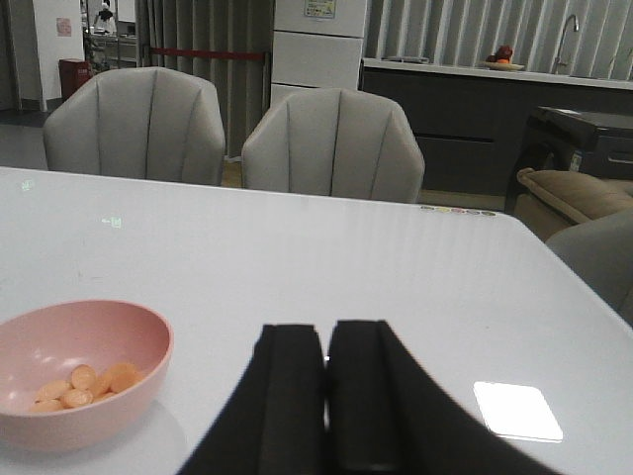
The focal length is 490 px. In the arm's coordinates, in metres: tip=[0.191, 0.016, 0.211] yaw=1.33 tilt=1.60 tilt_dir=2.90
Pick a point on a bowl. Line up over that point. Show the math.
Bowl: at (73, 372)
Where the gripper would land: (326, 359)
Gap right in the image ≈ -0.182 m
Gap up in the image ≈ 0.215 m, ignoring height (the point only appears below the landing spot because of the viewpoint)
Image right, in the arm's axes = (cos(yaw), sin(yaw)) = (cos(1.33), sin(1.33)) = (0.238, 0.971)
Image up, in the arm's axes = (-sin(yaw), cos(yaw)) = (-0.971, 0.238)
Move = gap right × image right + gap up × image up = -0.182 × (0.238, 0.971) + 0.215 × (-0.971, 0.238) = (-0.252, -0.126) m
Target = tip + move = (0.191, 0.016) + (-0.252, -0.126) = (-0.061, -0.110) m
Distance to move = √((-0.252)² + (-0.126)²) = 0.282 m
Lined up to begin with (within 0.02 m)? 0.282 ≥ 0.02, so no
